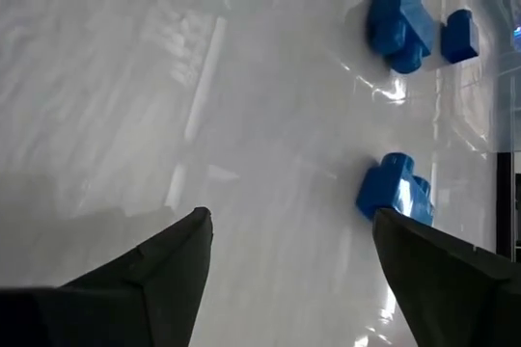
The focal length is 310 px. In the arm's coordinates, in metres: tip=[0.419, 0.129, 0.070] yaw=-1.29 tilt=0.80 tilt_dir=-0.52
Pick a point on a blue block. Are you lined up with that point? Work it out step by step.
Blue block: at (396, 189)
Where the gripper would land if lowered vertically: (198, 226)
Gap right in the image ≈ 0.150 m
Gap up in the image ≈ 0.029 m
Image right, in the arm's axes = (cos(yaw), sin(yaw)) = (cos(-1.29), sin(-1.29)) = (0.277, -0.961)
Image up, in the arm's axes = (-sin(yaw), cos(yaw)) = (0.961, 0.277)
Move = gap right * image right + gap up * image up = 0.150 * (0.277, -0.961) + 0.029 * (0.961, 0.277) = (0.069, -0.136) m
New position = tip + move = (0.419, 0.129) + (0.069, -0.136) = (0.488, -0.007) m
Length of the move = sqrt(0.069^2 + (-0.136)^2) = 0.153 m
Lined up (within 0.02 m)? 0.153 >= 0.02, so no
